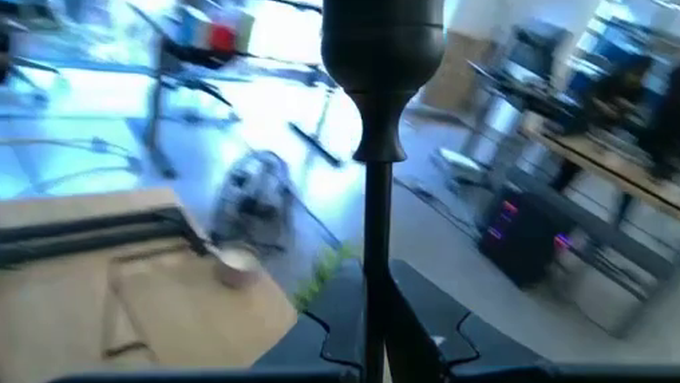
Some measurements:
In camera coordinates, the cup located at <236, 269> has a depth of 1.9 ft.
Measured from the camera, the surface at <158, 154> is 9.2 ft away.
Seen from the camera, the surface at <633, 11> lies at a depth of 11.3 ft.
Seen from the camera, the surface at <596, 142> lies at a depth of 9.4 ft.
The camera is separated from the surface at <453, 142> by 15.5 ft.
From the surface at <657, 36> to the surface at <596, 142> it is 4.0 ft.
